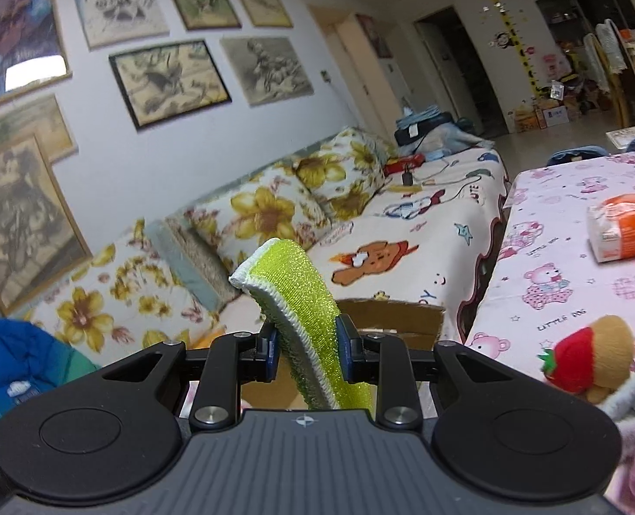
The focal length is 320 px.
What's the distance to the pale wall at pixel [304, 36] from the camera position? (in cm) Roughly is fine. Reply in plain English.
From where the picture was taken, the pale wall at pixel [304, 36] is about 153 cm away.
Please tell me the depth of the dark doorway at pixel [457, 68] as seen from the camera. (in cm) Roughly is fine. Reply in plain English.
The z-distance from the camera to the dark doorway at pixel [457, 68] is 312 cm.
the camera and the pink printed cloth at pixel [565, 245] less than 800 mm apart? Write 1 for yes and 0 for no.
1
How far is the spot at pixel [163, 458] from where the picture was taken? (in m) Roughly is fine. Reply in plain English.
The spot at pixel [163, 458] appears at a camera distance of 0.04 m.
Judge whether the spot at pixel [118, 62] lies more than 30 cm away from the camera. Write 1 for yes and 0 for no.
1
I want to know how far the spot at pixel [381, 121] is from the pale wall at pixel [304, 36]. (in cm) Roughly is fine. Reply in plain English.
Straight-line distance, the spot at pixel [381, 121] to the pale wall at pixel [304, 36]: 104 cm.
